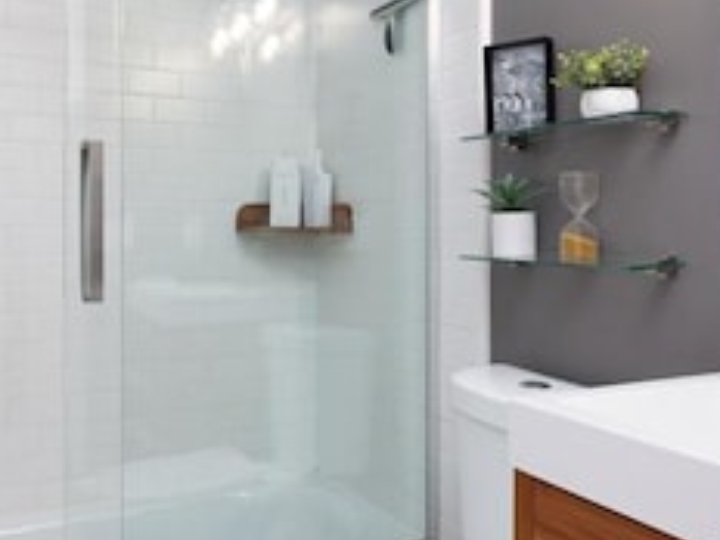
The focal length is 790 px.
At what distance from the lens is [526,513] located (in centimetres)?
109

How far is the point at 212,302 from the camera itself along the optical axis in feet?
6.89

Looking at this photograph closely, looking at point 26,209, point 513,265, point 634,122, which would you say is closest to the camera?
point 634,122

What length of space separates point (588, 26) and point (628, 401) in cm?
89

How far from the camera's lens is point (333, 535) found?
2157 mm

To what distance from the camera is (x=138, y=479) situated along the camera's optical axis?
1.98 m

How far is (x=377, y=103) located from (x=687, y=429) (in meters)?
1.36

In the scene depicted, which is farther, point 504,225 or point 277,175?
point 277,175

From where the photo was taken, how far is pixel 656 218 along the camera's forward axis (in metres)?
1.53

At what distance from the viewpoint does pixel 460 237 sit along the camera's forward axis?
2070 millimetres

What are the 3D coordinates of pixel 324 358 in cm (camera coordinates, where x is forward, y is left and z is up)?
(230, 10, -25)

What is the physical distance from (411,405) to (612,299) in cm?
77

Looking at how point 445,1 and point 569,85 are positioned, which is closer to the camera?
point 569,85

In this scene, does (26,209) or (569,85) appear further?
(26,209)

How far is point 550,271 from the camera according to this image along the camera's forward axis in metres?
1.81

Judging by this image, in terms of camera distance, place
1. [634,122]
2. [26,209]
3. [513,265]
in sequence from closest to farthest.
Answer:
[634,122] < [513,265] < [26,209]

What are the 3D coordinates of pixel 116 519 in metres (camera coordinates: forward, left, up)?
(2.00, 0.60, -0.61)

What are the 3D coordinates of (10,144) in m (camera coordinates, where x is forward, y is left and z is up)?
(2.43, 1.08, 0.40)

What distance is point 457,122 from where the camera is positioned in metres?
2.07

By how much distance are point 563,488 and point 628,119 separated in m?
0.79

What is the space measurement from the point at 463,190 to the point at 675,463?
1286 millimetres

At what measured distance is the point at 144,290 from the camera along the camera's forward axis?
6.55 feet

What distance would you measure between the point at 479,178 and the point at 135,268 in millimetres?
895
